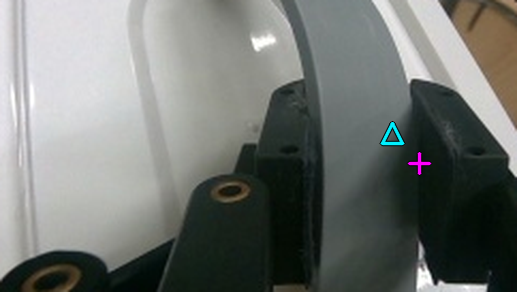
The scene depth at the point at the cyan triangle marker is 3.3 in.
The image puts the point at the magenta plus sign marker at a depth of 3.2 in.
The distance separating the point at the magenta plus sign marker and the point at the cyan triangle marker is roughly 0.3 in.
